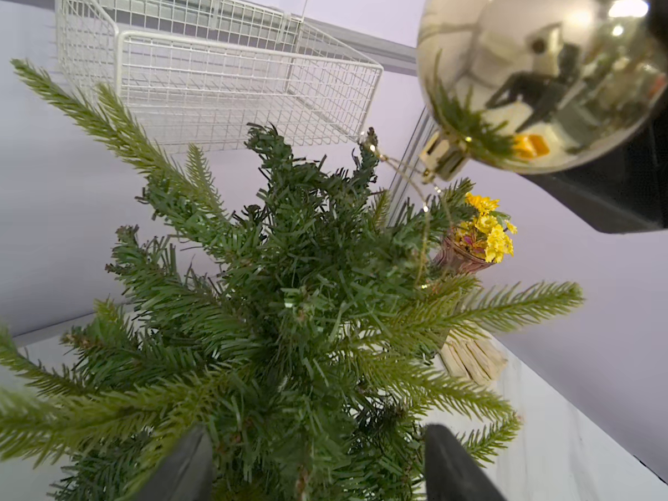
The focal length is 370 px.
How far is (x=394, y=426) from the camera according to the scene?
0.22m

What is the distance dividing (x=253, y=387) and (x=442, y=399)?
0.09 metres

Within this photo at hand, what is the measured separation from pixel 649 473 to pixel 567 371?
17.4 centimetres

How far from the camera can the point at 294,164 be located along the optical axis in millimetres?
173

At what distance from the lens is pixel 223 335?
20.7cm

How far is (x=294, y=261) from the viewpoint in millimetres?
179

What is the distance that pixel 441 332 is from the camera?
19.2 centimetres

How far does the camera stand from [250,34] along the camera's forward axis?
43.3cm

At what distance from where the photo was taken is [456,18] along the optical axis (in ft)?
0.27

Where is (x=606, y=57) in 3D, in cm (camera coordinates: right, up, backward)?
(5.2, 3.5, -7.1)

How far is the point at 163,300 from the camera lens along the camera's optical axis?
19.8cm

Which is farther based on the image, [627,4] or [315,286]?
[315,286]

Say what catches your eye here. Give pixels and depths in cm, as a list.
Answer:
- shiny mirrored ornament (544, 37): 7.3 cm

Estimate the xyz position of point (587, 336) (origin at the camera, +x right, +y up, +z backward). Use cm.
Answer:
(46.8, -14.6, -70.9)

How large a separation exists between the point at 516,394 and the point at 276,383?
62.8 centimetres

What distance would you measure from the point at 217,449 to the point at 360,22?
23.52 inches

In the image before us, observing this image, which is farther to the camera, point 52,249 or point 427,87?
point 52,249

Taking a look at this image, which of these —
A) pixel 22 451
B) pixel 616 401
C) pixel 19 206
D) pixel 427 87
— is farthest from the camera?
pixel 616 401
